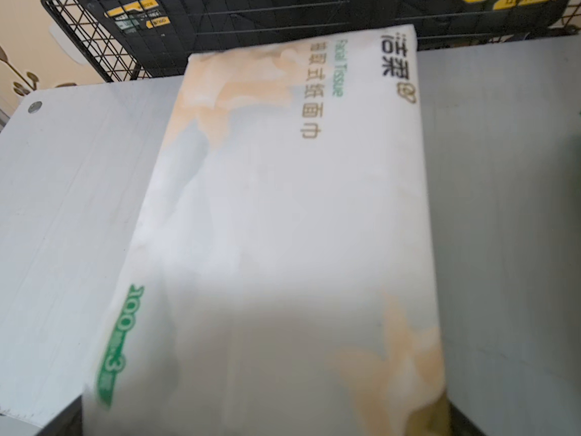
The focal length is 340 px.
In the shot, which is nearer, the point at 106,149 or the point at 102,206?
the point at 102,206

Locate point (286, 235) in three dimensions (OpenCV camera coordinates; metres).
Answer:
(-0.001, 0.004, 0.089)

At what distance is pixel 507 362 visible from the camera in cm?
12.5

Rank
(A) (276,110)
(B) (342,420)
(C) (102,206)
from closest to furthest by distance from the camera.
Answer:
(B) (342,420), (A) (276,110), (C) (102,206)

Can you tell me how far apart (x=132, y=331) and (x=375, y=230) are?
0.065 m

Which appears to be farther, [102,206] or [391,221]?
[102,206]

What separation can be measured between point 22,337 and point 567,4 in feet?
1.010

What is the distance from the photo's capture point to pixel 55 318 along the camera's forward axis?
152 mm

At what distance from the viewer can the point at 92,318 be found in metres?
0.149

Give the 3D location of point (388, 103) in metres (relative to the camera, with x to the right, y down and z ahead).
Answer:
(0.028, -0.032, 0.106)

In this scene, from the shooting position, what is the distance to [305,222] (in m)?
0.090

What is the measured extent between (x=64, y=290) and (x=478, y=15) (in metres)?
0.246

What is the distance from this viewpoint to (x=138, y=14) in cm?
19.6

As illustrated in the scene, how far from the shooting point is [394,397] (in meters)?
0.069

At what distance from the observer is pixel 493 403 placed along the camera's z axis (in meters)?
0.120

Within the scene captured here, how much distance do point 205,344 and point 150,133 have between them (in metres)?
0.162

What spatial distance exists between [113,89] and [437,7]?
0.681 ft

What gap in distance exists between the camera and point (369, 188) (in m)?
0.093

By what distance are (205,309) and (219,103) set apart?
2.64 inches

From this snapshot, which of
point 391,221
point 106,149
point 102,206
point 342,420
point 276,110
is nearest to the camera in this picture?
point 342,420

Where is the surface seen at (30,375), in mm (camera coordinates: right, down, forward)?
(-118, 67, 141)

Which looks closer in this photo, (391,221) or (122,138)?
(391,221)

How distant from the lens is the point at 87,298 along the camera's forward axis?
0.155 meters
